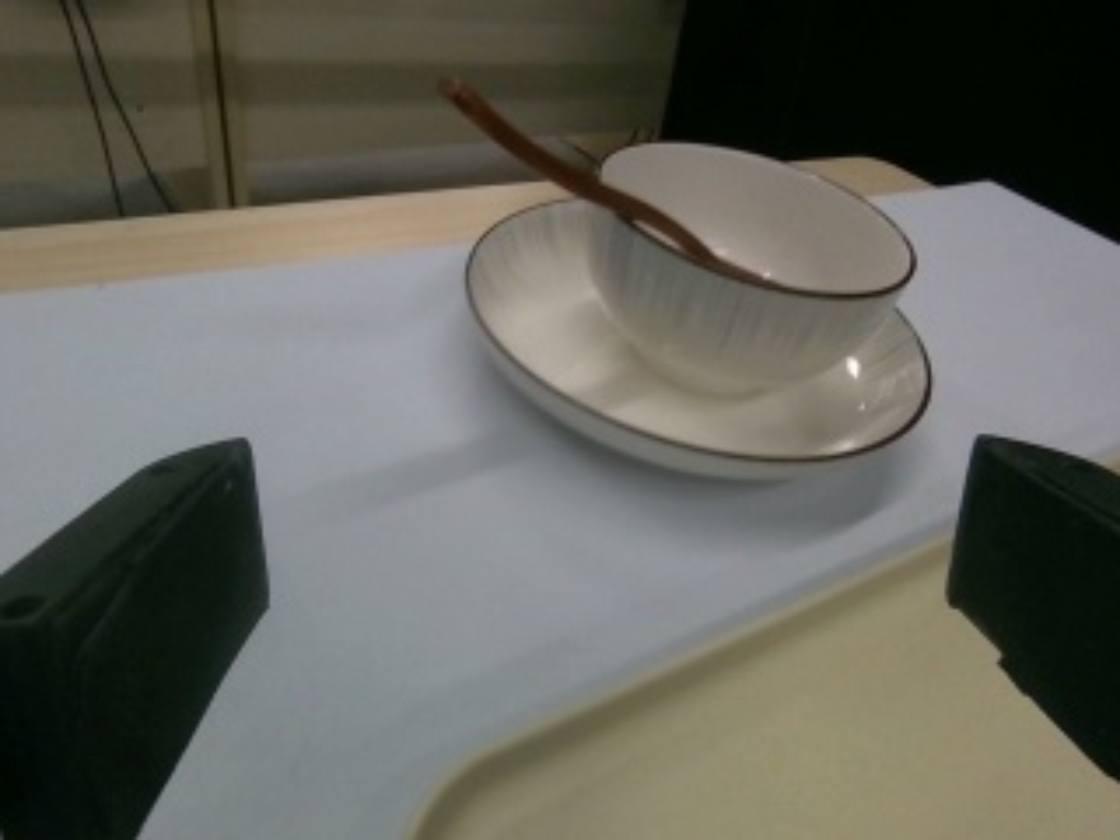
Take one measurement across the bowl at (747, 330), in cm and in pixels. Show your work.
Actual span ≈ 9.7 cm
Edge pixels: (594, 245), (892, 305)
Span in pixels = sqrt((892 - 594)^2 + (305 - 245)^2) = 304 px
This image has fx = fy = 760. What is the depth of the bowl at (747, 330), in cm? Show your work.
Depth = focal length * actual span / span in pixels = 760 * 9.7 / 304 = 24.2 cm
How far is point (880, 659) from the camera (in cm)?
21.2
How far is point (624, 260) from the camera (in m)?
0.246
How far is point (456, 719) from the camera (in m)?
0.186
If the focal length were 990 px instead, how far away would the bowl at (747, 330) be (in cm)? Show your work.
Depth = focal length * actual span / span in pixels = 990 * 9.7 / 304 = 31.6 cm
